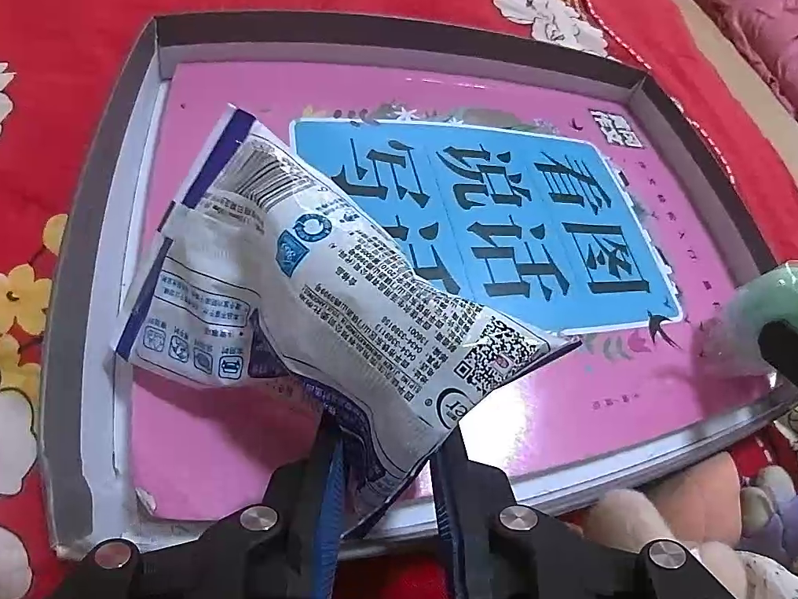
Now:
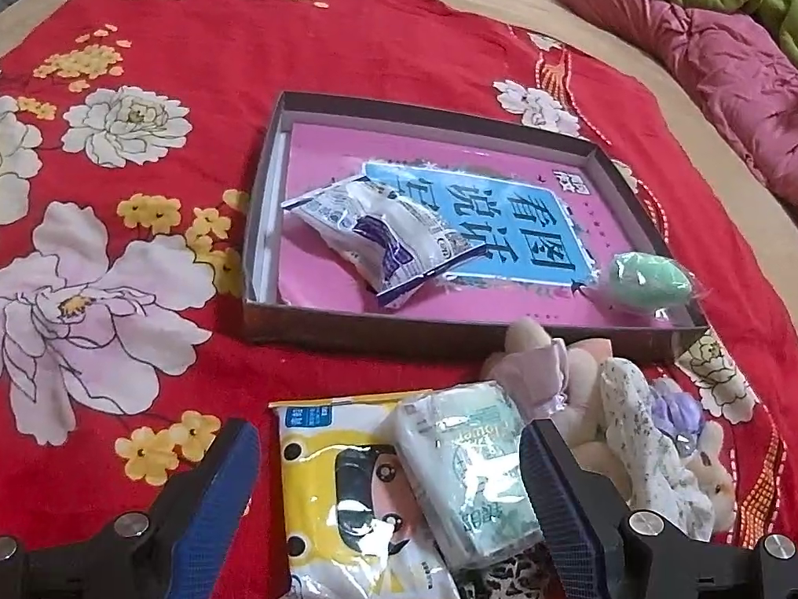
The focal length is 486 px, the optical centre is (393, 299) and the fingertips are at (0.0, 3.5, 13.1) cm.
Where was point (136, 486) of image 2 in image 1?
out of view
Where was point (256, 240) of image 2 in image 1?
[82, 344]
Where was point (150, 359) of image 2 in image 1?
out of view
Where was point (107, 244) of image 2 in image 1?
out of view
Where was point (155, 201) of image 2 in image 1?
out of view
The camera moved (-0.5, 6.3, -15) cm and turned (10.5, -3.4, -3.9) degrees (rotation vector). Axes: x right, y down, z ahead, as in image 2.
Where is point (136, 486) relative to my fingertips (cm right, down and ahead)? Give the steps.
Match in image 1: out of view, so can't triangulate
Depth by eye ≈ 17.4 cm
Right of the camera ≈ -10.9 cm
Down from the camera ≈ 7.9 cm
Offset = (right, down, depth) − fingertips = (-10.9, 7.9, 17.4) − (0.0, 3.5, 13.1) = (-10.9, 4.4, 4.3) cm
Would closing now pinch that exact spot? no
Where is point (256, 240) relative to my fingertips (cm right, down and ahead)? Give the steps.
Match in image 1: (82, 344)
Lens distortion: noticeable, but triangulation still works here
Without the rotation = (82, 344) rotated by (-10.5, 3.4, 3.9) degrees = (107, 412)
Disparity in y = 412 − 240 = 172 px
Pixels from centre = 412 − 299 = 113 px
Depth = (focal length × move down − pixels from centre × move ahead) ÷ disparity = (486 × 6.3 − 113 × (-15)) ÷ 172 = (3061.8 − (-1695)) ÷ 172 = 4756.8 ÷ 172 = 27.7 cm
Right of the camera ≈ -8.1 cm
Down from the camera ≈ -3.5 cm
Offset = (right, down, depth) − fingertips = (-8.1, -3.5, 27.7) − (0.0, 3.5, 13.1) = (-8.1, -7.0, 14.6) cm
Would closing now pinch that exact spot? no
